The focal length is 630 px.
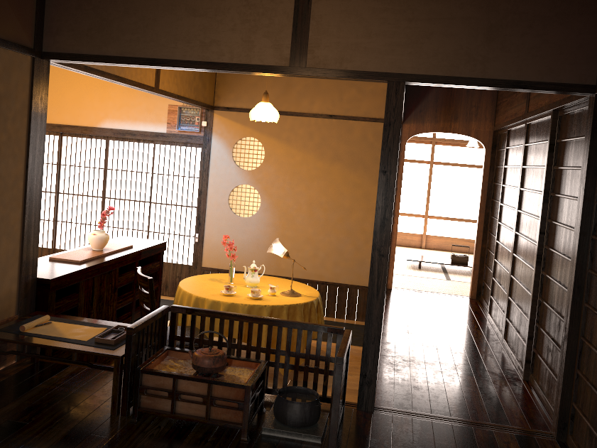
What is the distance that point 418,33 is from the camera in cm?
366

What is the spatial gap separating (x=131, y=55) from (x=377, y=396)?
2.71 meters

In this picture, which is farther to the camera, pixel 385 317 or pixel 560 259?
pixel 385 317

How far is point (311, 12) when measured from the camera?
3746 millimetres

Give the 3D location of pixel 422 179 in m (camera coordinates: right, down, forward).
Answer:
(3.11, -1.12, 15.78)

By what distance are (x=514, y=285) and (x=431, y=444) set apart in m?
2.36

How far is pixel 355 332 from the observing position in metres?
7.28

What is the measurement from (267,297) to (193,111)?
3300 millimetres

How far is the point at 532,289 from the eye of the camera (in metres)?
4.72

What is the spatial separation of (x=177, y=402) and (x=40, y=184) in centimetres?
182

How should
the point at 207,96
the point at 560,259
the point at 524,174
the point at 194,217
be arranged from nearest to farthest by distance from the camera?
the point at 560,259, the point at 524,174, the point at 207,96, the point at 194,217

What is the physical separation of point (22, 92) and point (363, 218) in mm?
4623

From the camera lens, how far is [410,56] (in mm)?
3680

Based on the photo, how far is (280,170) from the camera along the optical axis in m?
7.80

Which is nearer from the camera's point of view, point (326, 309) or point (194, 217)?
point (326, 309)

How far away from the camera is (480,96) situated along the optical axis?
7.35 m

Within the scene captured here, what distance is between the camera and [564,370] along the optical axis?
12.1ft

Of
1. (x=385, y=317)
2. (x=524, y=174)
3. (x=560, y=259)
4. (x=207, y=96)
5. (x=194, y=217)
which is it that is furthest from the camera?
(x=194, y=217)

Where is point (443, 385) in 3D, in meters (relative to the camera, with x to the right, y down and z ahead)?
(1.01, 1.13, 4.50)

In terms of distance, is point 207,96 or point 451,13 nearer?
point 451,13

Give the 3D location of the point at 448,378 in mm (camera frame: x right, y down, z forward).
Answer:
(1093, 1117, 4659)

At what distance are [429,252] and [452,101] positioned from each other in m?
4.46

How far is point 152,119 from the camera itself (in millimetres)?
8009
